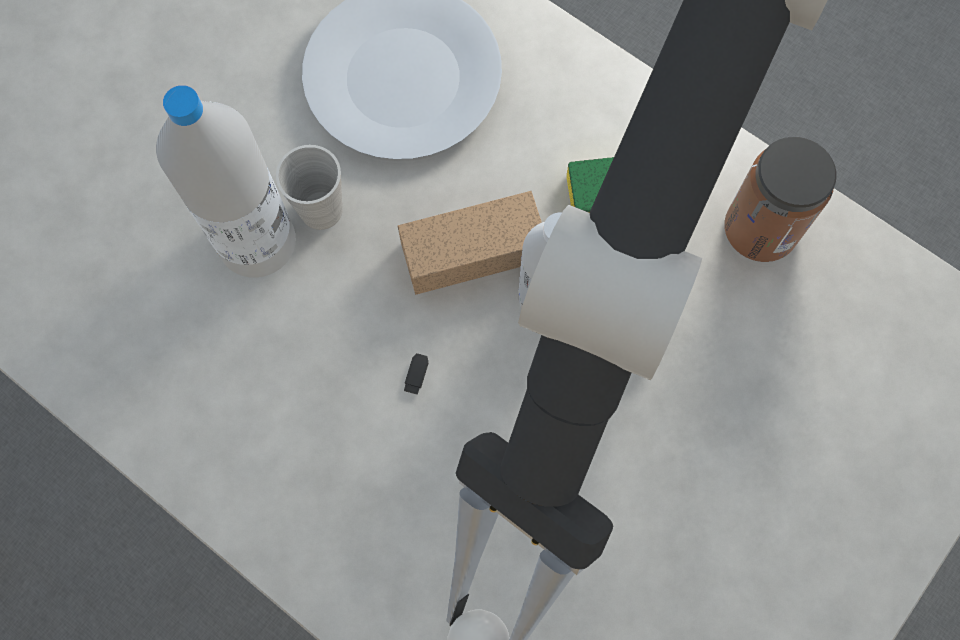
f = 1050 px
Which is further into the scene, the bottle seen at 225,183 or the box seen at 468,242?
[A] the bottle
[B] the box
B
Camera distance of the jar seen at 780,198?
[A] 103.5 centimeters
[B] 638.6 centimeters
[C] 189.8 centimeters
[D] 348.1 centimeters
A
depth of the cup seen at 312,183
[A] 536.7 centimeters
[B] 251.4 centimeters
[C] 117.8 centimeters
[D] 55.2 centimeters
C
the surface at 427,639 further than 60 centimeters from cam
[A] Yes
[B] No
A
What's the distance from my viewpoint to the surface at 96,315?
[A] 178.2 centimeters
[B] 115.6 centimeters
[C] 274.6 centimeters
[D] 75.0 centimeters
B
